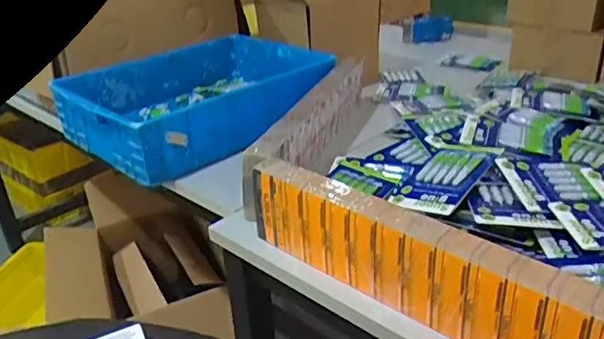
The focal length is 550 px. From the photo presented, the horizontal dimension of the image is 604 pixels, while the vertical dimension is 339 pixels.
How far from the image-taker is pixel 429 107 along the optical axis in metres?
1.177

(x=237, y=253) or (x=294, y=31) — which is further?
(x=294, y=31)

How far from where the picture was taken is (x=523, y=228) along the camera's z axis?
2.370 feet

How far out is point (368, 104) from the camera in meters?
1.292

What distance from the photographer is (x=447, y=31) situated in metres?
1.667

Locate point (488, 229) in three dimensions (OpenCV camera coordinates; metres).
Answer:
(0.251, 0.081, 0.741)

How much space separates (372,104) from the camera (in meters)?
1.300

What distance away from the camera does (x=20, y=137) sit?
221.7 cm

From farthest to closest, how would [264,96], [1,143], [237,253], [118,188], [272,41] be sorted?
[1,143] → [118,188] → [272,41] → [264,96] → [237,253]

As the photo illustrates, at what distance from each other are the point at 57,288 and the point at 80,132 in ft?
1.193

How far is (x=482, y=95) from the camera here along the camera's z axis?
1274mm

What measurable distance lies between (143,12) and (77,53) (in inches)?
6.66

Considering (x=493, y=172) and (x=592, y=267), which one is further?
(x=493, y=172)

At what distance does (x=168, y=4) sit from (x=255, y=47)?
9.03 inches

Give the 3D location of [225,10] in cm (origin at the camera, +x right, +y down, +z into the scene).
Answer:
(-19.4, -40.3, 140.1)

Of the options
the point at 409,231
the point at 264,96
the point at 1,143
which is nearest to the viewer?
the point at 409,231

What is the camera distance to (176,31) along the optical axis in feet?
4.233

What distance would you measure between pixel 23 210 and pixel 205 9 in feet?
4.870

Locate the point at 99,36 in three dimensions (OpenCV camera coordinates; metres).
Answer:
(-0.437, -0.289, 1.194)

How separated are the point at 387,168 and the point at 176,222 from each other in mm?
839

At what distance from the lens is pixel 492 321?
0.563 m

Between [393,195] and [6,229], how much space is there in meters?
1.754

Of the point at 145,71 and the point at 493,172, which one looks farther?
the point at 145,71
